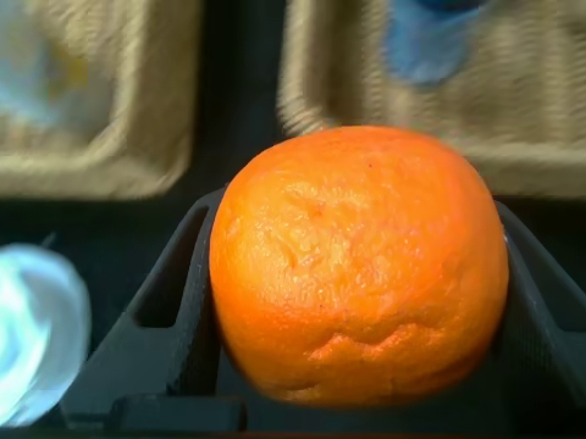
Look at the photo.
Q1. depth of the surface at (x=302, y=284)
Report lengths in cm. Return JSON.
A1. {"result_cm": 7.1}

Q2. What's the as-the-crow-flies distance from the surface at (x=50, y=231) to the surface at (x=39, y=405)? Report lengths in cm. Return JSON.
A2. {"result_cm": 10.1}

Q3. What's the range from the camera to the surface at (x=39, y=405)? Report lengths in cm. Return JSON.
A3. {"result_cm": 21.9}

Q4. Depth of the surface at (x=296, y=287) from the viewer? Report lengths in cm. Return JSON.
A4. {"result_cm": 7.1}

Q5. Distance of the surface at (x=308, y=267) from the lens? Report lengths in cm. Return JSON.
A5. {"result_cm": 7.1}

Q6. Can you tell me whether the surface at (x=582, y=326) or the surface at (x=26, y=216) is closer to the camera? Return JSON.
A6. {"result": "surface at (x=582, y=326)"}

